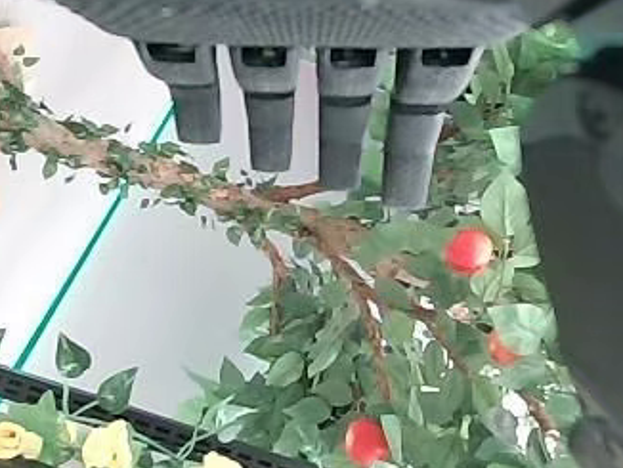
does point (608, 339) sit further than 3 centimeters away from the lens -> Yes
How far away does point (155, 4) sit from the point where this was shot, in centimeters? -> Approx. 6.1 centimeters
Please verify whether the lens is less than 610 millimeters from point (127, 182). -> No
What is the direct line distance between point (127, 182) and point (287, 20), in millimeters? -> Approx. 1382 millimeters
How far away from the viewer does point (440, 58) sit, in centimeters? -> Approx. 11.1 centimeters
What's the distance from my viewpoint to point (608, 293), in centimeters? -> Approx. 7.7 centimeters
